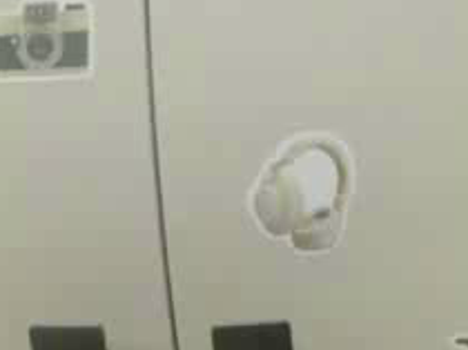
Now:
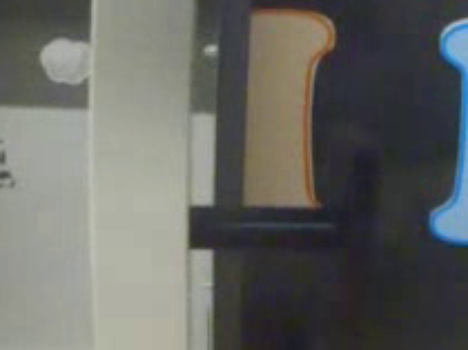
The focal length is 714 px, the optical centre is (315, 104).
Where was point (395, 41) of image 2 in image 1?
out of view
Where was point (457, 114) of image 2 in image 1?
out of view
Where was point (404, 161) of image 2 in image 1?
out of view
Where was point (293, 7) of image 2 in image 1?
out of view
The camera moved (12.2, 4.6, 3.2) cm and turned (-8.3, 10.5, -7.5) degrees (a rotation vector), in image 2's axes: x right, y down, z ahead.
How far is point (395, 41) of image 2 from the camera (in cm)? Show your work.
Same point in image 1: out of view, so can't triangulate
Estimated depth ≈ 58.7 cm
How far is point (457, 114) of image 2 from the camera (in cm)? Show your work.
Same point in image 1: out of view, so can't triangulate
Estimated depth ≈ 59.0 cm
